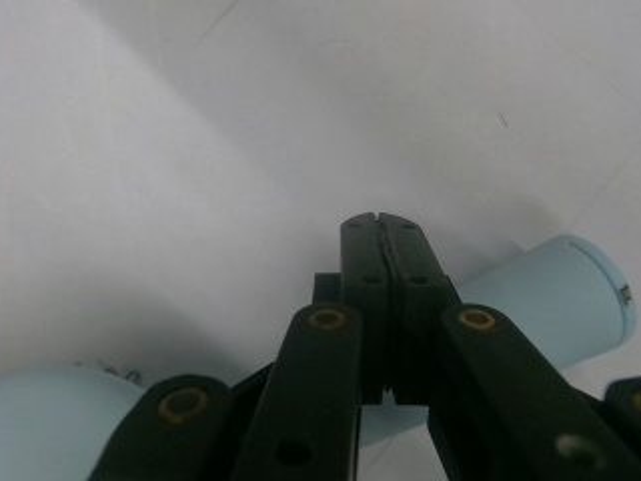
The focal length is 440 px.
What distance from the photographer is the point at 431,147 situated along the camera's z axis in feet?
0.422

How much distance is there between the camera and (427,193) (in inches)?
5.04

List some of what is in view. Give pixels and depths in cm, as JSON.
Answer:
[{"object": "blue handle", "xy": [543, 299], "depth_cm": 10.6}]

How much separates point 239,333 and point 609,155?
12.3cm

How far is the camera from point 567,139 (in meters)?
0.128

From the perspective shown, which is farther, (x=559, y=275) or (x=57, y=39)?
(x=57, y=39)

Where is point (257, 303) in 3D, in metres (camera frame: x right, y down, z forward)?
(-0.018, 0.018, 0.128)

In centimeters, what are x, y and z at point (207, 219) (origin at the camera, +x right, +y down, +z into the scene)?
(-3.3, -0.6, 12.9)

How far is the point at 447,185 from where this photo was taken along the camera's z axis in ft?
0.420

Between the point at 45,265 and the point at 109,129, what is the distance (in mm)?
44

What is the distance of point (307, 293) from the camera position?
0.127 m

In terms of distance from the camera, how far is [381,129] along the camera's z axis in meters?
0.129

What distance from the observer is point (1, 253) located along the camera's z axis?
0.427ft

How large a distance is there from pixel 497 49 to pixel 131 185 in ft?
0.385

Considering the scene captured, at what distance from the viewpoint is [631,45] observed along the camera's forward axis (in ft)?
0.423

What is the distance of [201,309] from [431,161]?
0.264 ft
